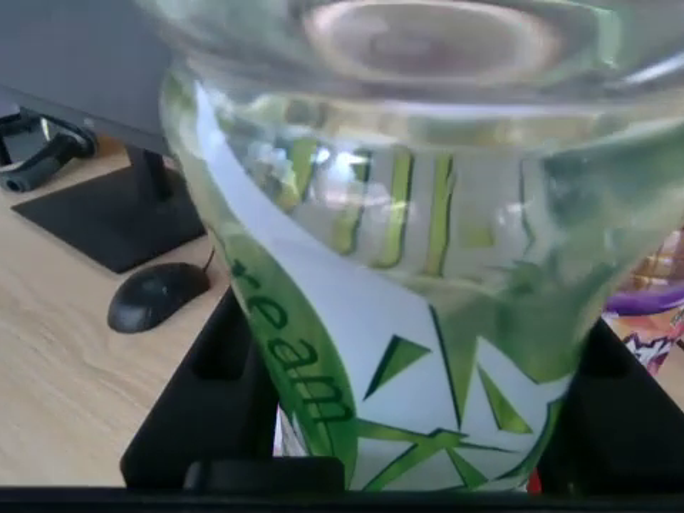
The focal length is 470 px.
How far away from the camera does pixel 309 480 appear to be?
2.40 inches

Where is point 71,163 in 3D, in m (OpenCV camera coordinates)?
(-0.401, -0.139, 0.705)

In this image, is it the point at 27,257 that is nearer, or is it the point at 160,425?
the point at 160,425

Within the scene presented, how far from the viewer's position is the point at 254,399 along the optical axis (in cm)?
7.8

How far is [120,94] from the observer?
0.460 metres

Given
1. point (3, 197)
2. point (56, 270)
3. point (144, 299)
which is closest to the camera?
point (144, 299)

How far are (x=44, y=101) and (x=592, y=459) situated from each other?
660 millimetres

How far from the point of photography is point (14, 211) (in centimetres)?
56.4

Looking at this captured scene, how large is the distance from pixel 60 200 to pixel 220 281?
28.0 centimetres

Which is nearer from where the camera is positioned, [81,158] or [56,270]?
[56,270]

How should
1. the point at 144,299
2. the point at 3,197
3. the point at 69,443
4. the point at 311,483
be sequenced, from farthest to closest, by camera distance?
the point at 3,197 → the point at 144,299 → the point at 69,443 → the point at 311,483

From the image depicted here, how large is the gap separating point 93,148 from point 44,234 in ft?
0.735

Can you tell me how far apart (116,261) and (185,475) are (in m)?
0.448

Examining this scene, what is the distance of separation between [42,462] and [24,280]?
23.0 cm

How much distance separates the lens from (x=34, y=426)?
1.003ft

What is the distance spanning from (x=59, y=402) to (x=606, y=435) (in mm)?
354

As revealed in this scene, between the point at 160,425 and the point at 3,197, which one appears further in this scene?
the point at 3,197

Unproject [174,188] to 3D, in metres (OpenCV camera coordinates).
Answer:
(-0.211, -0.085, 0.596)

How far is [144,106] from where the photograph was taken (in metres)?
0.440

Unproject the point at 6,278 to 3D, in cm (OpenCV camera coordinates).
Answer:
(-31.9, 2.1, 45.2)

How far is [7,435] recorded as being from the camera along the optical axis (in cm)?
30.0

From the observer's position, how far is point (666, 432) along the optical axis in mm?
68

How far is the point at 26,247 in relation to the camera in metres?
0.502
